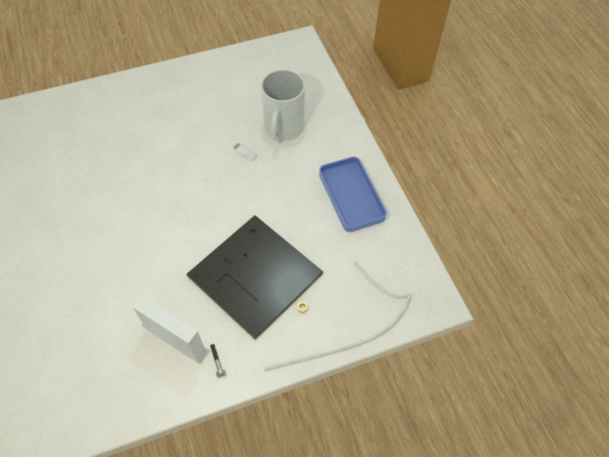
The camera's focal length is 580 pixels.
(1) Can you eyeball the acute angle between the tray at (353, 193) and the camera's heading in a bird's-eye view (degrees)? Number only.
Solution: 21
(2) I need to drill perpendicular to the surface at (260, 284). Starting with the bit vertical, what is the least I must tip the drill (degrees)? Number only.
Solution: 0
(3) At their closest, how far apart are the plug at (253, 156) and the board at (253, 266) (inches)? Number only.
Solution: 4.9
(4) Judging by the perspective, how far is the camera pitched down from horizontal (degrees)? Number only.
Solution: 59
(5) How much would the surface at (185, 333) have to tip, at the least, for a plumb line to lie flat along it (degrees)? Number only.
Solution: 89
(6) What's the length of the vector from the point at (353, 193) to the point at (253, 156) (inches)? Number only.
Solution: 8.0
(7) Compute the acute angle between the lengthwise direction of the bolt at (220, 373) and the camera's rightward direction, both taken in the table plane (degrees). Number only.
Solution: 70
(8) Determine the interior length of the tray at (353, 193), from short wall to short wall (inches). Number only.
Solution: 5.4
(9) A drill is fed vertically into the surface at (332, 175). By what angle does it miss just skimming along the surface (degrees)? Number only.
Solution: 90
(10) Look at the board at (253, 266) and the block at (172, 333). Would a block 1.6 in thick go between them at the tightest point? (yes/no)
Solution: Yes.
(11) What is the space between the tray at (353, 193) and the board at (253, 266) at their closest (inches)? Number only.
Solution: 3.5
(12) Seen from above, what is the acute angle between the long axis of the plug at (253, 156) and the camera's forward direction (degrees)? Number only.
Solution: 52
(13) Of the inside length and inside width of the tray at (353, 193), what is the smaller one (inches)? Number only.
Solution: 2.9
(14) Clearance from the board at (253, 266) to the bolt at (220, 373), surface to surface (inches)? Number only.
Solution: 1.9
